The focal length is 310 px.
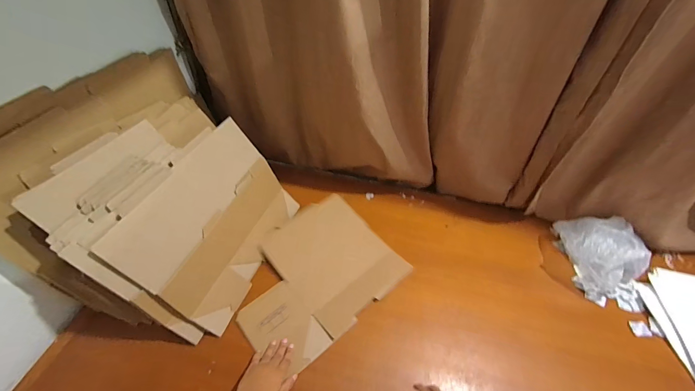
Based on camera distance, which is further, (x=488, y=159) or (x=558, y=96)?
(x=488, y=159)

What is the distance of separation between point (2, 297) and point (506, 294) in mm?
1034

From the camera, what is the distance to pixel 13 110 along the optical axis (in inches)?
20.04

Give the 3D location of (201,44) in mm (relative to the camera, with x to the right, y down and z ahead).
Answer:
(-371, -381, 779)

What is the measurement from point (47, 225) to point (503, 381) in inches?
34.41

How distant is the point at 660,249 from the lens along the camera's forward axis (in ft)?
2.656

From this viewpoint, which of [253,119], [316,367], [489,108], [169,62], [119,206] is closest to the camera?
[119,206]

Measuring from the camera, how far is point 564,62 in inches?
23.27

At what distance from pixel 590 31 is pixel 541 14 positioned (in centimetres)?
9.0

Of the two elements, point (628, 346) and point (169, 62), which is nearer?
point (628, 346)

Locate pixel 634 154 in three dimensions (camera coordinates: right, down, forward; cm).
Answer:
(61.9, -8.8, 66.3)

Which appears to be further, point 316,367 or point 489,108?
point 489,108

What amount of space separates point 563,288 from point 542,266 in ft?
0.220

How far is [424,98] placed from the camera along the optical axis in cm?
69.7

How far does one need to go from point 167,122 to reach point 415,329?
0.732 metres

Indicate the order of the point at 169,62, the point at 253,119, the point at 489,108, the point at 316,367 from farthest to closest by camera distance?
the point at 253,119
the point at 169,62
the point at 489,108
the point at 316,367

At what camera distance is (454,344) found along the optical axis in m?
0.660

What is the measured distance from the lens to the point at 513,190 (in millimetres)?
847

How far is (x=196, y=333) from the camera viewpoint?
639 millimetres

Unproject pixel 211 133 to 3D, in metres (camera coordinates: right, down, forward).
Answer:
(-0.317, -0.145, 0.716)

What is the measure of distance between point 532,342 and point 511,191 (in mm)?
382

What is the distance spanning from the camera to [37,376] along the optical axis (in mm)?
593

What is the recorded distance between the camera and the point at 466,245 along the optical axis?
2.761ft
